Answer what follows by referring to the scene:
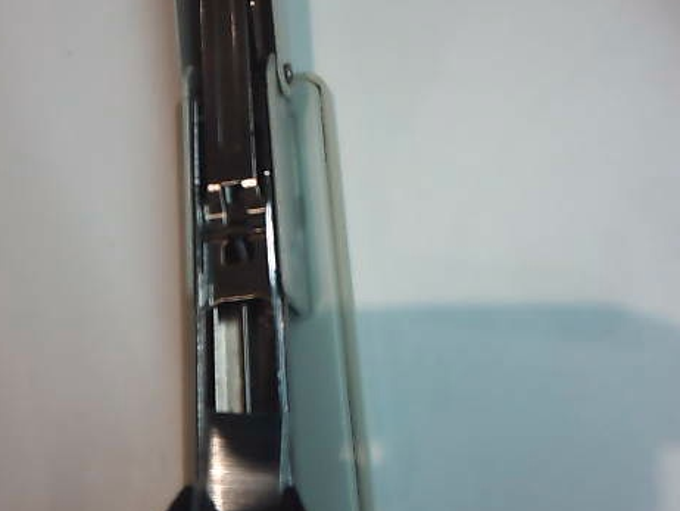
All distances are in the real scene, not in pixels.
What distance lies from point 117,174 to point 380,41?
73 mm

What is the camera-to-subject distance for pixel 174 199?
15.9 centimetres

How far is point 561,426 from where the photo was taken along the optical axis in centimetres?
13.9

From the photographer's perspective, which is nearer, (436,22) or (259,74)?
(259,74)

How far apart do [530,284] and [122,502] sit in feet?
0.325

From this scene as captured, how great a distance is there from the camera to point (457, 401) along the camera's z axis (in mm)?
142

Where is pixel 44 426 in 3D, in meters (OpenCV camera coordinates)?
(-0.066, 0.038, 0.148)

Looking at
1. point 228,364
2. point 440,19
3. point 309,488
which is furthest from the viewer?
point 440,19

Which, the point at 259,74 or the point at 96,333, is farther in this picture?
the point at 96,333

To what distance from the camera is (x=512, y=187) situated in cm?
15.3

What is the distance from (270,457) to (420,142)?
0.086 meters

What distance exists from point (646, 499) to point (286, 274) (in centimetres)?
8.2

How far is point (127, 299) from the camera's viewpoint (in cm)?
15.4

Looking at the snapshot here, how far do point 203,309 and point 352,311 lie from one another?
1.59 inches

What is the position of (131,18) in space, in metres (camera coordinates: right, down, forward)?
(-0.055, -0.063, 0.174)

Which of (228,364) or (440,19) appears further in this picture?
(440,19)

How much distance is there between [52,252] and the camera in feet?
0.520

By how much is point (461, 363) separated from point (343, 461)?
32 mm

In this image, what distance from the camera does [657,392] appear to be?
0.140 m

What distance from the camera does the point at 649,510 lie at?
13.4 cm

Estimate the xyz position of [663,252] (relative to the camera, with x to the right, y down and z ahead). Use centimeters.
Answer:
(6.8, -0.1, 14.7)

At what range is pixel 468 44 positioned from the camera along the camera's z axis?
0.536ft

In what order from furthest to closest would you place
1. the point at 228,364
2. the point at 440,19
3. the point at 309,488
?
the point at 440,19, the point at 309,488, the point at 228,364
